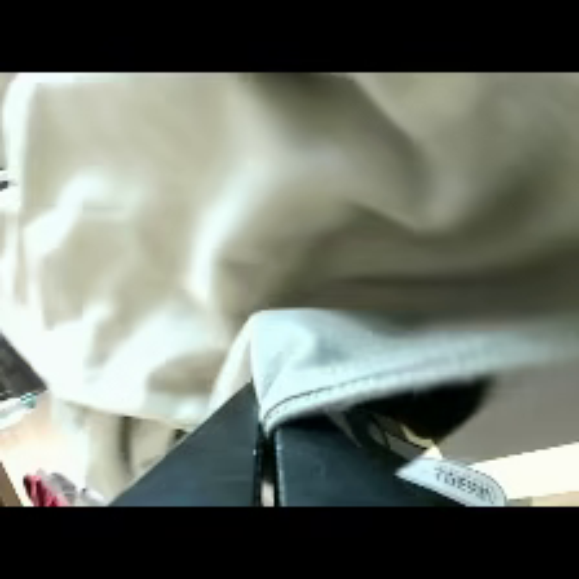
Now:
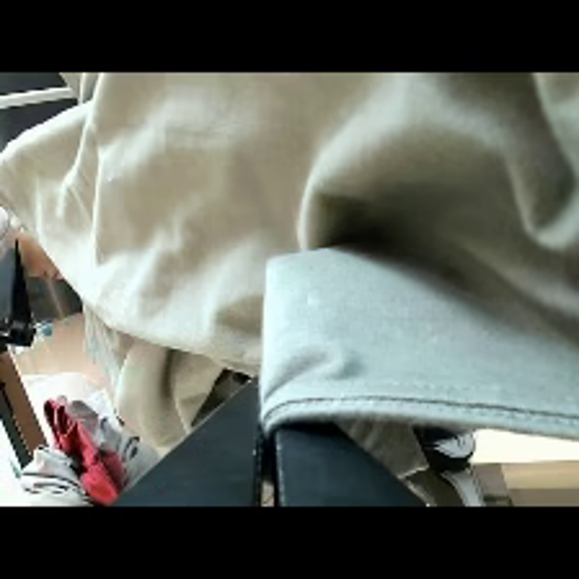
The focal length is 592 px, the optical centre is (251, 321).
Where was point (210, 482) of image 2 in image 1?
on the gripper
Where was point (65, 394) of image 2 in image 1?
[43, 468]
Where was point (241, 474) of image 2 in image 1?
on the gripper
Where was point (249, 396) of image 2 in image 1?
on the gripper
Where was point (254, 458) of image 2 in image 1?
on the gripper
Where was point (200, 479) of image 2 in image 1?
on the gripper
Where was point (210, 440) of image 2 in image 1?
on the gripper
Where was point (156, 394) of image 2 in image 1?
[114, 456]
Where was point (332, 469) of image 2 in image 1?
on the gripper
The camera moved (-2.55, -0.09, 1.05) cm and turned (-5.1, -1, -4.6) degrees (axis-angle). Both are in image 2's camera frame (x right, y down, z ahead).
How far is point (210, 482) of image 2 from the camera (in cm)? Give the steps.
In image 1: it moves with the camera, so can't triangulate
Depth by eye: about 10.6 cm
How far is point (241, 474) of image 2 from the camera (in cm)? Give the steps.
In image 1: it moves with the camera, so can't triangulate
Depth by eye: about 10.9 cm
